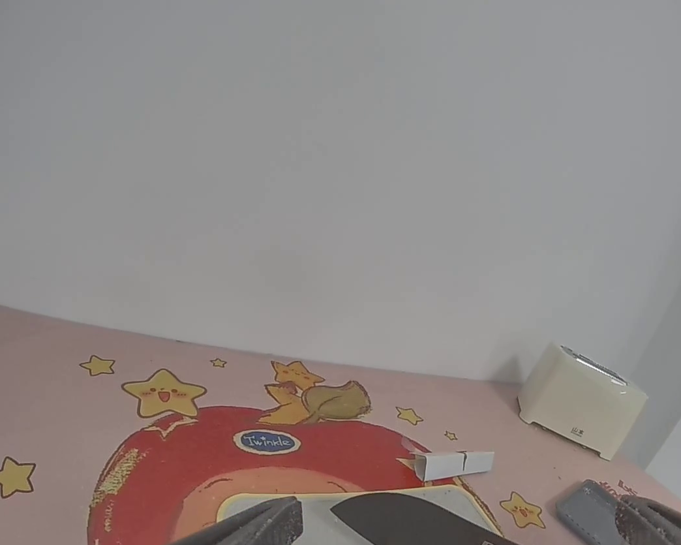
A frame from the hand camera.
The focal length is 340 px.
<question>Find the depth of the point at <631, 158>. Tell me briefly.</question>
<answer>Close to 61.5 cm.</answer>
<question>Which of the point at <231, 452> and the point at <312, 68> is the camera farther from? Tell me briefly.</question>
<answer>The point at <312, 68> is deeper.</answer>
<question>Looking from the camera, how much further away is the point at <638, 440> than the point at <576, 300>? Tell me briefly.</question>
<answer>My estimate is 17.7 cm.</answer>
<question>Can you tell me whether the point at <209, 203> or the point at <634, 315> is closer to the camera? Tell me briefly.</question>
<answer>The point at <209, 203> is closer to the camera.</answer>
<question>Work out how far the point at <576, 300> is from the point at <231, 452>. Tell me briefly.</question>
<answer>Close to 79.3 cm.</answer>
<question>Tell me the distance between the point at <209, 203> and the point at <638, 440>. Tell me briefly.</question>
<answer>Straight line: 154.1 cm.</answer>
